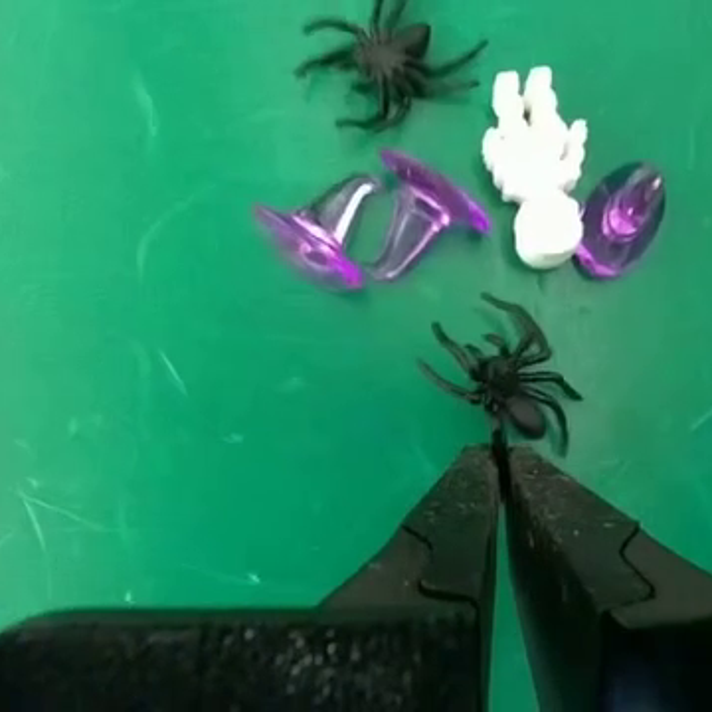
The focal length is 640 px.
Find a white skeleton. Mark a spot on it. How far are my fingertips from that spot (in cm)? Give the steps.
Where the fingertips would meet: pixel (501, 474), depth ≈ 11.0 cm
White skeleton: pixel (531, 147), depth ≈ 11.6 cm
Forward = object depth - fingertip depth = 11.6 - 11.0 = 0.6 cm
Right of the fingertips ≈ 0.6 cm
Down from the fingertips ≈ -5.8 cm
Straight-line distance = √(forward² + right² + down²) = √(0.6² + 0.6² + (-5.8)²) = 5.9 cm
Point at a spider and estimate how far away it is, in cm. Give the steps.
Location: (505, 392)
Opposite edges: (481, 407), (543, 334)
Span in the image = √((543 - 481)² + (407 - 334)²) = 96 px
True span ≈ 1.8 cm
Distance = focal length · true span / span in the image = 640 · 1.8 / 96 = 12.0 cm
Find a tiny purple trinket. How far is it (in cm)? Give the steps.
Location: (623, 208)
Opposite edges: (584, 272), (654, 168)
Span in the image = √((654 - 584)² + (272 - 168)²) = 125 px
True span ≈ 2.5 cm
Distance = focal length · true span / span in the image = 640 · 2.5 / 125 = 12.8 cm
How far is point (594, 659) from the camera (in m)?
0.062
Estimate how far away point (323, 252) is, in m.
0.117
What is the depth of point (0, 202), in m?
0.120
